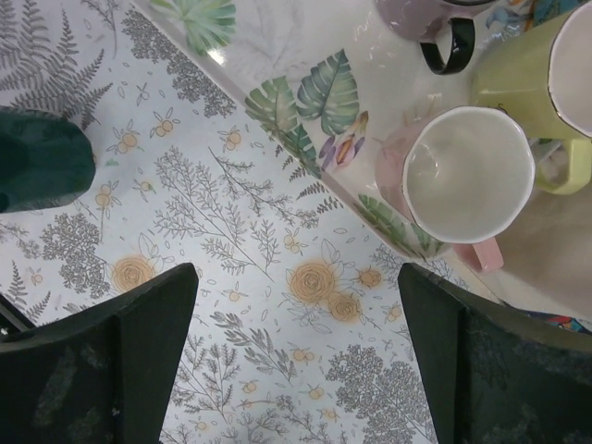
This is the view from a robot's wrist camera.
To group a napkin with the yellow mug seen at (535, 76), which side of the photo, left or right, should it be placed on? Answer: Right.
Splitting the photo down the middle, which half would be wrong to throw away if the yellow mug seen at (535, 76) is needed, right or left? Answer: Right.
